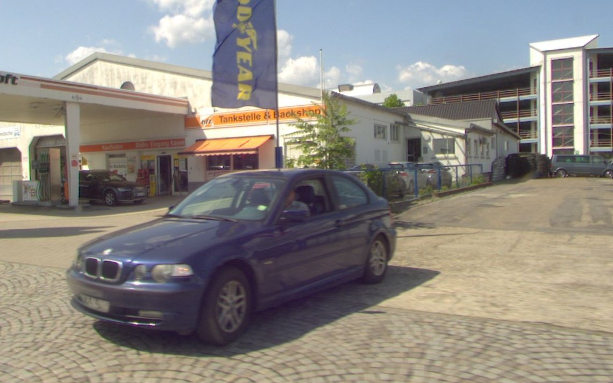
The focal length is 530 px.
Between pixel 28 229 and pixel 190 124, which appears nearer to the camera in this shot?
pixel 28 229

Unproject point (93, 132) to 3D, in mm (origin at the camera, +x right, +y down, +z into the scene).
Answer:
(-12798, -3381, 30383)

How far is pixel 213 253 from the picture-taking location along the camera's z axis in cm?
421

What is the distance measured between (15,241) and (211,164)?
871 inches

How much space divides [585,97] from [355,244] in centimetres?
7346

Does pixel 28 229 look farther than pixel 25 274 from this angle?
Yes

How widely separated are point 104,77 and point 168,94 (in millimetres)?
5131

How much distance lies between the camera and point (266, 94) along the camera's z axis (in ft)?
35.2

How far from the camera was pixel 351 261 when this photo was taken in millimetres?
6016

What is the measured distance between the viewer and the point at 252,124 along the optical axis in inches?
1002

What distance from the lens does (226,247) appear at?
14.3ft

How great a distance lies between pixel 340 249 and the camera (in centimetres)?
566

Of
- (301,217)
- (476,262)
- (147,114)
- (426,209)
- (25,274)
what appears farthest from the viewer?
(147,114)

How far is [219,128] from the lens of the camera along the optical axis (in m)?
26.3

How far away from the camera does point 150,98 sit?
24472 mm

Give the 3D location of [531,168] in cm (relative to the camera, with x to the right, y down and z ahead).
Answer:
(1788, -181, 4504)

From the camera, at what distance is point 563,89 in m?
70.7

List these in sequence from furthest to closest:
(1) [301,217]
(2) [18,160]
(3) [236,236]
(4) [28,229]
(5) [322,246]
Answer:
(2) [18,160], (4) [28,229], (5) [322,246], (1) [301,217], (3) [236,236]

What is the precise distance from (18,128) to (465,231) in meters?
31.7

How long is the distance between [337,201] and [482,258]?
401 centimetres

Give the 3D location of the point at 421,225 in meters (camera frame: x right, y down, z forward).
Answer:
(2.79, 0.81, 13.61)

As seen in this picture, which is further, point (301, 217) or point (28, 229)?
point (28, 229)

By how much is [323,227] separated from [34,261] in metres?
5.27
